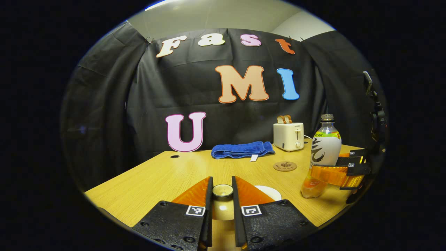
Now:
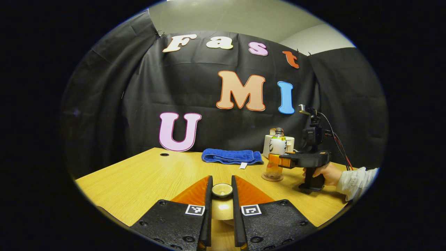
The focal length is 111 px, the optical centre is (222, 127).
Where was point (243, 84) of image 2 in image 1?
[242, 76]
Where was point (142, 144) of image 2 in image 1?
[152, 149]
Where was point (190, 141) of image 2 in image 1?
[198, 140]
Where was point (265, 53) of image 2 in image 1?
[258, 43]
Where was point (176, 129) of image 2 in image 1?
[183, 130]
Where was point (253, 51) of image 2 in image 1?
[246, 42]
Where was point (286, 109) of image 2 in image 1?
[290, 95]
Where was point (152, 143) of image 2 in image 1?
[161, 147]
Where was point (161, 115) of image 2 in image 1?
[167, 118]
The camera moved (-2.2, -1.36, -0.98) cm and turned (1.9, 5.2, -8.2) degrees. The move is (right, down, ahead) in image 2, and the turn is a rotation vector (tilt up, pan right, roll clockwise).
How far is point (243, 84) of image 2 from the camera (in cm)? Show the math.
Same point in image 1: (242, 76)
Lens distortion: too large to triangulate
Depth ≈ 76.9 cm
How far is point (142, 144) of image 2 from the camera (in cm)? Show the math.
Same point in image 1: (152, 149)
Lens distortion: too large to triangulate
Depth ≈ 69.9 cm
